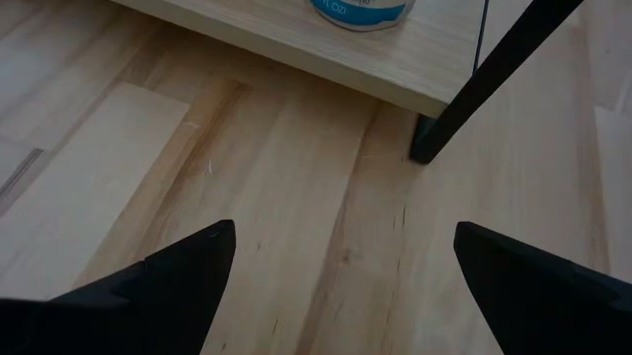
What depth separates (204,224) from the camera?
147 millimetres

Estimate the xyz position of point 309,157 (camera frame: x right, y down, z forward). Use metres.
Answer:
(-0.003, -0.010, 0.169)

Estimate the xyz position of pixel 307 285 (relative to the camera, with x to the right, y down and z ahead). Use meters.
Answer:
(-0.004, 0.047, 0.140)

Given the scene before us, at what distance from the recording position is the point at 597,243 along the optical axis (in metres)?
0.167

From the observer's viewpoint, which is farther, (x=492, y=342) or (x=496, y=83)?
(x=492, y=342)

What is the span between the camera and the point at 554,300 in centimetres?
6.7

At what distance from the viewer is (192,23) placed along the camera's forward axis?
151mm

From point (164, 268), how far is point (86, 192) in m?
0.107

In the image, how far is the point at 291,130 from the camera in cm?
17.6

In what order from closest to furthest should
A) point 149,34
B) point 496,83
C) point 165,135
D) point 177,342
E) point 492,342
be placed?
1. point 177,342
2. point 496,83
3. point 492,342
4. point 165,135
5. point 149,34

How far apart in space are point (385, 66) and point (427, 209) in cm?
7.4

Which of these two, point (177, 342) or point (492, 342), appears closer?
point (177, 342)

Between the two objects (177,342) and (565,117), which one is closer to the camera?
(177,342)

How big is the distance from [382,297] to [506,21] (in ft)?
0.760

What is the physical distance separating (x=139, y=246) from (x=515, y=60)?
163 millimetres

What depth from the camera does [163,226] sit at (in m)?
0.144

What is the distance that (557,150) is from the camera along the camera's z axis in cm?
19.3

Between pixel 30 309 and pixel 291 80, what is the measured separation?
0.560 ft

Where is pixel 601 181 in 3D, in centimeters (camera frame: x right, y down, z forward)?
(16.7, 0.2, 18.6)

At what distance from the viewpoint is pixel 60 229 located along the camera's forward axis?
13.9cm

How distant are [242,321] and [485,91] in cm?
13.2

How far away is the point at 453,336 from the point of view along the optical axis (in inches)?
5.46

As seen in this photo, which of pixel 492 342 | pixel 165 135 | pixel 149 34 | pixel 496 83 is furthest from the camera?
pixel 149 34
